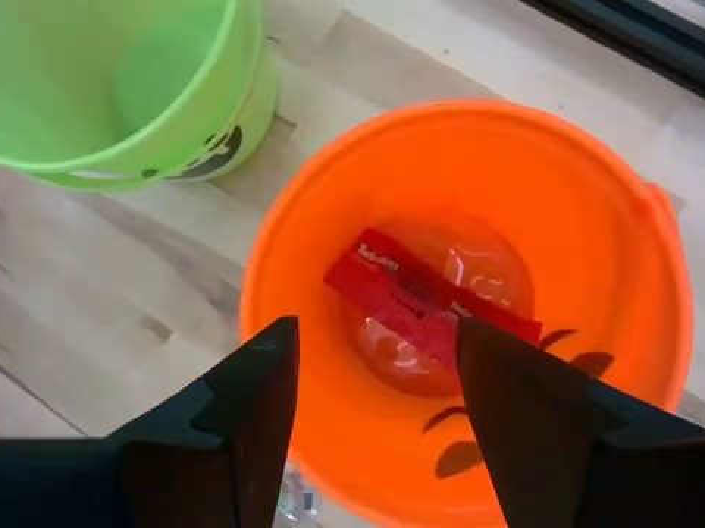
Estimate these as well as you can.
What distance is the red packet at (423, 299) from the camera at? No need to be exact. Write numbers in words. -> Twenty-five centimetres.
Find the depth of the point at (602, 251). No need to be exact. Write numbers in words. -> Nineteen centimetres.
How far back from the lens is the point at (228, 241)? No need to be exact. Write numbers in words. -> Twenty-nine centimetres.
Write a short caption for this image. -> A robot gripper hovers over a red packet in an orange bucket.
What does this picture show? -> Two black gripper fingers are over an orange bucket with a red packet inside, next to a green bucket on a pale wood-look floor.
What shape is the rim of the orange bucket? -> Round
